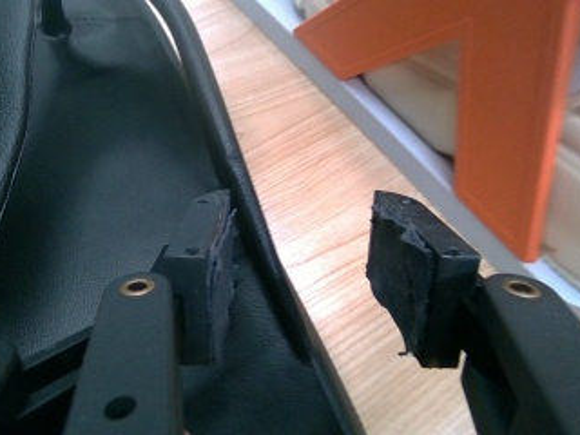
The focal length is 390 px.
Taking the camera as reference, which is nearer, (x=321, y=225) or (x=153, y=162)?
(x=153, y=162)

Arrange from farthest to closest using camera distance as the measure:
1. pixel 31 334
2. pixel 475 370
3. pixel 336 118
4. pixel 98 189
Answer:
pixel 336 118 > pixel 98 189 > pixel 31 334 > pixel 475 370

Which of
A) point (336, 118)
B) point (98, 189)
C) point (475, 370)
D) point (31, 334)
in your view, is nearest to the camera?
point (475, 370)

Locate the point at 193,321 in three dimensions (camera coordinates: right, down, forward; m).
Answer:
(-0.019, 0.020, 0.075)

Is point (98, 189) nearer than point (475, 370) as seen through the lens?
No

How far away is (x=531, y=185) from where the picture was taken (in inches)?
5.41

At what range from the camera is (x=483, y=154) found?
0.477 ft

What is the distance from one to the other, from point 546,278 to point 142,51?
185 millimetres

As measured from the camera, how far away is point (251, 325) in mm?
110

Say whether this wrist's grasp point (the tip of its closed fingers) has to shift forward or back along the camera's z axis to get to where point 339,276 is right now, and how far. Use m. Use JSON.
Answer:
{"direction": "forward", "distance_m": 0.036}

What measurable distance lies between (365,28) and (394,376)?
0.132m

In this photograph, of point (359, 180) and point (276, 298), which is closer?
point (276, 298)

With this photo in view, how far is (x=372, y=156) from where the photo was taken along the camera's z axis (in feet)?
0.597

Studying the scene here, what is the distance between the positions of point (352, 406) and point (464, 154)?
3.85 inches

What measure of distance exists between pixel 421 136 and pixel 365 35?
0.049 meters

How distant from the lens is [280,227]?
0.507 ft

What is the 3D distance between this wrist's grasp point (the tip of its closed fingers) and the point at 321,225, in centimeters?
4.6

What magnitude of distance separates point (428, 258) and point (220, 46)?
16.4 cm

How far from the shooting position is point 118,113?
148 millimetres

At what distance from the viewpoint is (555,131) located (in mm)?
128

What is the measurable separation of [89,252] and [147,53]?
9.5 centimetres

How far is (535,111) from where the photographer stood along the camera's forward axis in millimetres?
125

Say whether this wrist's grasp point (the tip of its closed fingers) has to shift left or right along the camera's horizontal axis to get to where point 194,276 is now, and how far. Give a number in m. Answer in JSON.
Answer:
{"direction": "left", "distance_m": 0.020}

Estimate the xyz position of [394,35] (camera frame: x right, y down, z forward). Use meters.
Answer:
(0.039, -0.069, 0.151)

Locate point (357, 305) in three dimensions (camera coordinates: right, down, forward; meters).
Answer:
(0.025, 0.032, 0.146)

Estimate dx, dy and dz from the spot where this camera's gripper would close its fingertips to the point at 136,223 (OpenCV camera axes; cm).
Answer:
(-5.0, -0.6, 0.8)

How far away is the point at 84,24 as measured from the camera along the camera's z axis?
0.163 m
